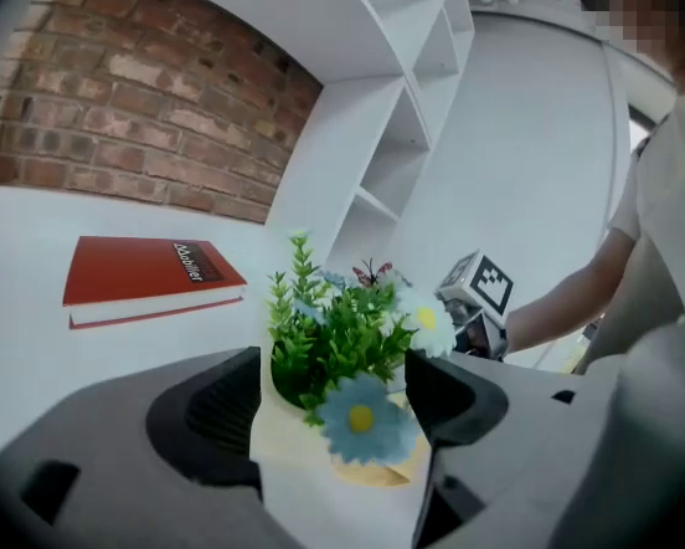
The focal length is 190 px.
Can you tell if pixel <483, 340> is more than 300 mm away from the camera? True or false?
false

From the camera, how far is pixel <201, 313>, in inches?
9 in

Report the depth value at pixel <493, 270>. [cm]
18 cm

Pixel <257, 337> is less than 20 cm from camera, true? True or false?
false

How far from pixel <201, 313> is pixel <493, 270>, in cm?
38 cm

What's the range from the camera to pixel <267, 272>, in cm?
44 cm

